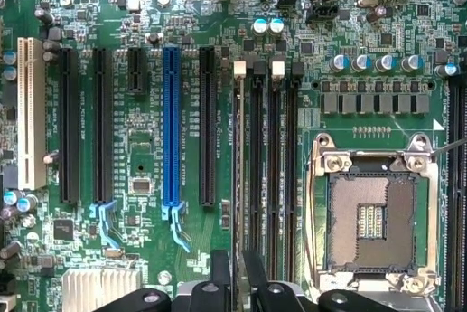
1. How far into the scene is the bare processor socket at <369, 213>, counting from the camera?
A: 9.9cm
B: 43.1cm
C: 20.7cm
C
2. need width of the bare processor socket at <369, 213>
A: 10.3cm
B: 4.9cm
B
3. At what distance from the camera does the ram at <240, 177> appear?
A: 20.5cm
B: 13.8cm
A
